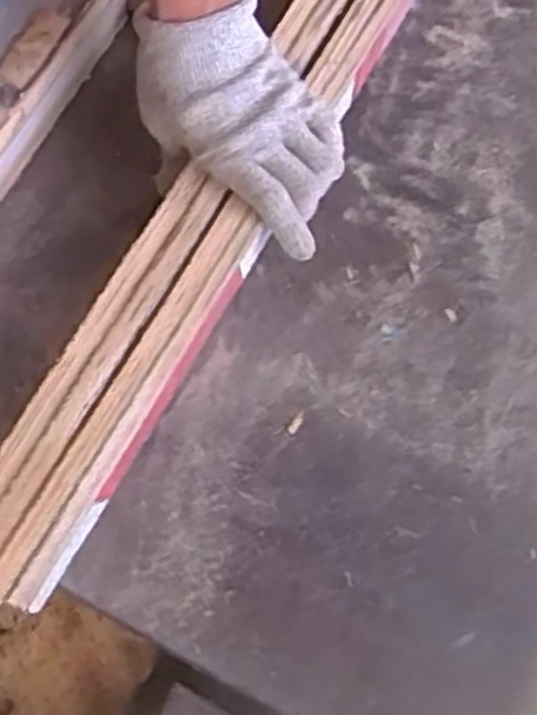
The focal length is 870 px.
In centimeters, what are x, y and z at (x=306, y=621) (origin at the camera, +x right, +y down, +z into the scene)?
(2.1, 15.5, 53.2)

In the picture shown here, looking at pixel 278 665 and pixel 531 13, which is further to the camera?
pixel 531 13

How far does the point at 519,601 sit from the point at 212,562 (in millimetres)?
187

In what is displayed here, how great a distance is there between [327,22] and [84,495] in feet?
1.201

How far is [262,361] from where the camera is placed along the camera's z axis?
1.902ft

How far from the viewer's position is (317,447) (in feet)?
1.857

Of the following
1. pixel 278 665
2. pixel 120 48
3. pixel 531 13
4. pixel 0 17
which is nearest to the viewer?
pixel 278 665

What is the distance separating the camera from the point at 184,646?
0.520 metres

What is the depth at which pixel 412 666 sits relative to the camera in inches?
20.75

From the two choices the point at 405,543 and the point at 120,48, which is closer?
the point at 405,543

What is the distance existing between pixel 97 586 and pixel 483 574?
23.4 centimetres

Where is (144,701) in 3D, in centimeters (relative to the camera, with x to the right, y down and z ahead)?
(-15.3, 41.5, 108.1)

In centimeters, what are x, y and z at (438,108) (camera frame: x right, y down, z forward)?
(12.7, -18.8, 65.9)

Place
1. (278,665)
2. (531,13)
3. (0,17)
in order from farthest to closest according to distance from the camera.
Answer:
(531,13)
(0,17)
(278,665)

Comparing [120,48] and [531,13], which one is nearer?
[120,48]

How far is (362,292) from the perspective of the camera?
0.606m

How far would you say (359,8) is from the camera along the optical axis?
618mm

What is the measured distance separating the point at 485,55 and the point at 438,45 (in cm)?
3.7

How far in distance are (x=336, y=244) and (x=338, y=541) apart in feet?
0.668

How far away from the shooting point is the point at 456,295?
2.004 ft

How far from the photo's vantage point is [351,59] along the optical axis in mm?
609

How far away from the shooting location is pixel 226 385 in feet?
1.880

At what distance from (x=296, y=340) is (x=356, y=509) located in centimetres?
11.6
